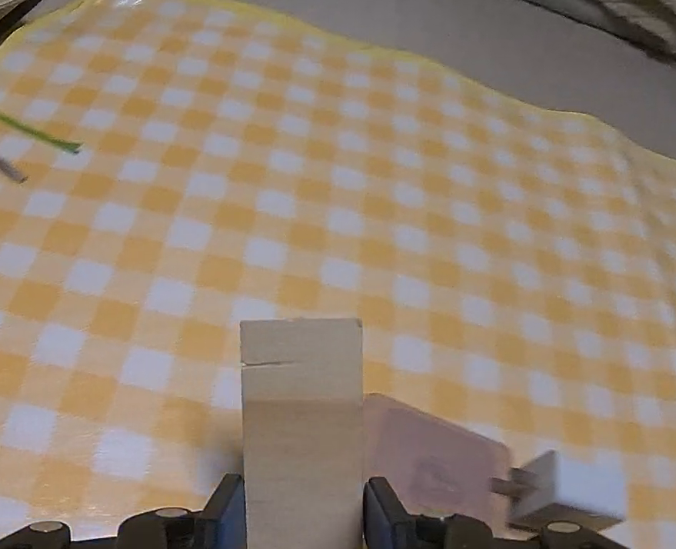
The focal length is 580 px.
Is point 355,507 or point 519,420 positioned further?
point 519,420

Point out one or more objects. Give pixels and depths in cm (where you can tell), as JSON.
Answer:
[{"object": "green cable", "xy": [23, 128]}, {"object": "wooden block", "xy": [301, 447], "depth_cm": 12.8}, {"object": "checked cloth", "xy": [386, 226], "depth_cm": 32.8}]

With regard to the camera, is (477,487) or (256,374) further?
(477,487)

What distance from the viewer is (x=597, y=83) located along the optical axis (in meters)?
0.574

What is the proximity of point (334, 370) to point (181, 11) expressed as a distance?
388mm

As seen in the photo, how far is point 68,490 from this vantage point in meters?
0.179

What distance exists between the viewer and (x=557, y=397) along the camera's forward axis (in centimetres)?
28.6

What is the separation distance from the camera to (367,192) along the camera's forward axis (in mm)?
343

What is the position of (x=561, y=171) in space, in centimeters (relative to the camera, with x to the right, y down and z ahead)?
(17.6, -8.4, 42.5)

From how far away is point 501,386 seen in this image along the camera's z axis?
0.281 meters

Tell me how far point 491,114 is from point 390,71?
0.089 m

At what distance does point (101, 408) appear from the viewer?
8.13 inches

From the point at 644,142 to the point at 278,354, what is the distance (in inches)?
20.59

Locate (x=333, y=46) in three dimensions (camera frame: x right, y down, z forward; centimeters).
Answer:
(-0.2, -18.7, 44.3)

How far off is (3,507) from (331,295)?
0.588 ft

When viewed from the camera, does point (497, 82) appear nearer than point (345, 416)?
No

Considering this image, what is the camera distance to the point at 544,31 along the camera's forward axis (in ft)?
2.087

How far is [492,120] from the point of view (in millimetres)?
444
